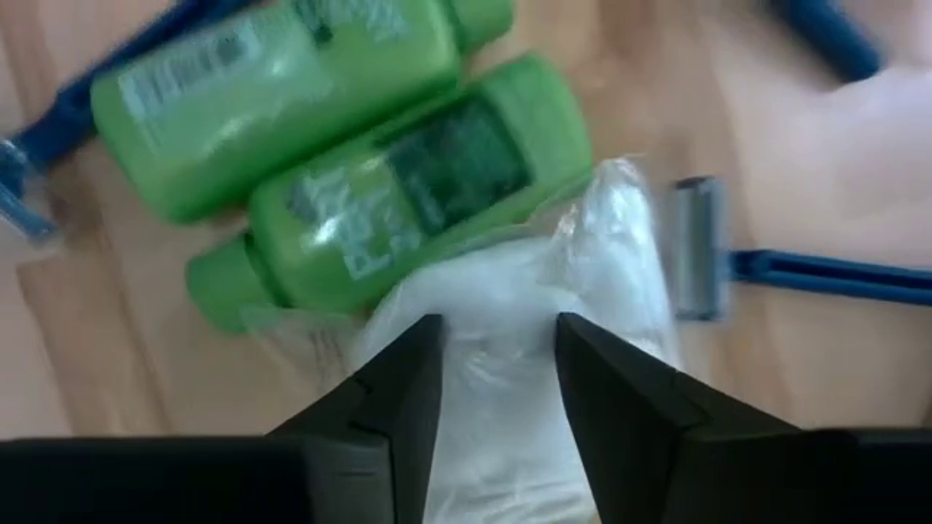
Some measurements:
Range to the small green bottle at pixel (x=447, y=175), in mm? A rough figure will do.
109 millimetres, roughly.
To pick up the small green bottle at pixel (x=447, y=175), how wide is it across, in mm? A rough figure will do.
Around 32 millimetres, I'd say.
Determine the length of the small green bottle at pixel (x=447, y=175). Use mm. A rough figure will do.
around 100 millimetres
